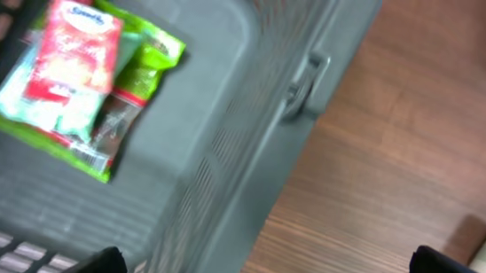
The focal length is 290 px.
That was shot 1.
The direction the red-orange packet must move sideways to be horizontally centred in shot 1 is right.
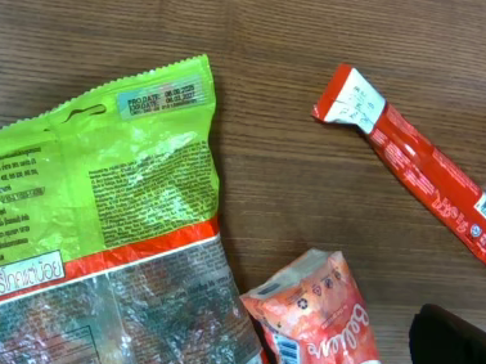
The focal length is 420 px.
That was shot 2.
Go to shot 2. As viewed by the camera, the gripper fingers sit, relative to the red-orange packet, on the left.
